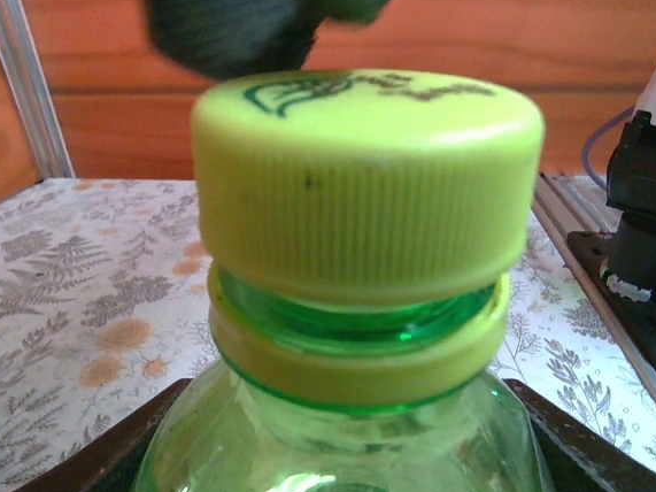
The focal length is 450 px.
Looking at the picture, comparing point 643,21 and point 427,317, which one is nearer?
point 427,317

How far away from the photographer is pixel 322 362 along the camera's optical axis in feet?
0.21

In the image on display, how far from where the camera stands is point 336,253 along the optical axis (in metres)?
0.06

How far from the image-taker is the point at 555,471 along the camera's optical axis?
67 millimetres

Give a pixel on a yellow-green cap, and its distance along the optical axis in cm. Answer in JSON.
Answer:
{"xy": [368, 181], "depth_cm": 5.4}

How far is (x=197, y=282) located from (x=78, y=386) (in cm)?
14.0

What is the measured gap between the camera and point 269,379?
6.9 cm

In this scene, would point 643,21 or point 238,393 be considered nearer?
point 238,393

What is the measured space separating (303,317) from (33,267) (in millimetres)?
494

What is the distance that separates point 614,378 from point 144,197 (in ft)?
1.89

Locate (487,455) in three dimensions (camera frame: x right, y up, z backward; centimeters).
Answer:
(2.8, -3.6, -7.6)

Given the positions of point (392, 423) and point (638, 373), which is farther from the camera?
point (638, 373)

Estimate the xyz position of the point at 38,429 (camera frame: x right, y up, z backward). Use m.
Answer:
(-0.182, -0.115, -0.282)

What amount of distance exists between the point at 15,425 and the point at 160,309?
0.431 feet

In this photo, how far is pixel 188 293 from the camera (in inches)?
16.16

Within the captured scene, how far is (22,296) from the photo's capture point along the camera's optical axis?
0.41 m

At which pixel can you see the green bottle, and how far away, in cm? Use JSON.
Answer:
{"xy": [338, 455], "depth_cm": 7.1}

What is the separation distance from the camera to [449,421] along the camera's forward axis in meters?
0.08

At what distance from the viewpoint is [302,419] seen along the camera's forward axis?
72 millimetres
